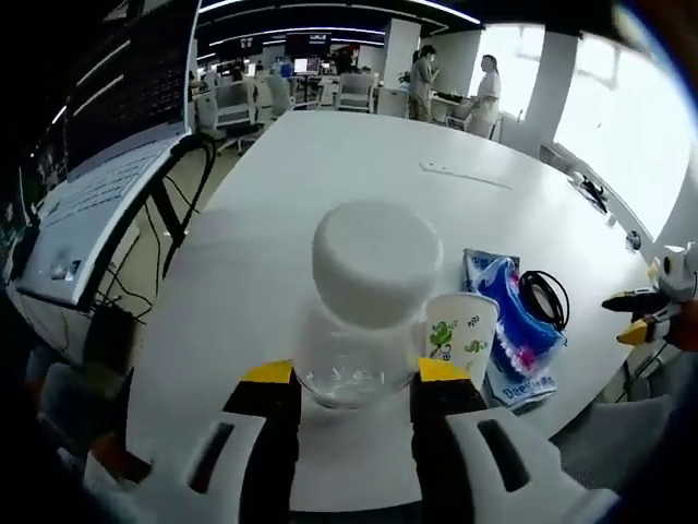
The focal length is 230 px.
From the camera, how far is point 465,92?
303.7 centimetres

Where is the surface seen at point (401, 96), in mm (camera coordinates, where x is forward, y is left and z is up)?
(2461, -614, 2180)

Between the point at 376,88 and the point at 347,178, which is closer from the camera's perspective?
the point at 347,178

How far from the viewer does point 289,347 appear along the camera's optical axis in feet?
0.662

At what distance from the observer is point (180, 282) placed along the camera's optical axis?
23.0 centimetres

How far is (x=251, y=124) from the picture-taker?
6.635ft

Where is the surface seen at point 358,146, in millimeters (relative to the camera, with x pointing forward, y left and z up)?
(558, -6, 300)

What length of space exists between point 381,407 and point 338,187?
1.154 ft

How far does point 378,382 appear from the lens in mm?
77

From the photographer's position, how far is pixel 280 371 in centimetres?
9.2

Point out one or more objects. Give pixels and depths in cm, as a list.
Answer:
- paper cup [459, 338]: 16.1 cm
- worktop [360, 164]: 48.0 cm

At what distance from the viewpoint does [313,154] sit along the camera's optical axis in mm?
497

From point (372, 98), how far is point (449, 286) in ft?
10.224

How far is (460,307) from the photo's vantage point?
17.6 cm

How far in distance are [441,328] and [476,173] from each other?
55.1 centimetres

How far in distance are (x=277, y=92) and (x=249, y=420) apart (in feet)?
8.803

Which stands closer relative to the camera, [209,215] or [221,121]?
[209,215]
